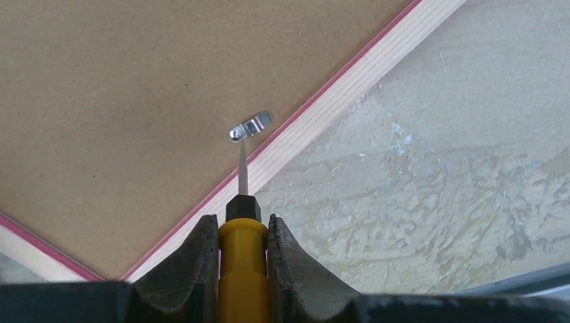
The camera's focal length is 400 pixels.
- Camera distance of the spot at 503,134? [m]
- 0.23 m.
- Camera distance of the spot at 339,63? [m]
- 0.19 m.
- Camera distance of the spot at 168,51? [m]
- 0.18 m.
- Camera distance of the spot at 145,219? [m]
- 0.21 m.
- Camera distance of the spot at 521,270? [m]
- 0.28 m.
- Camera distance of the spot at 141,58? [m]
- 0.18 m.
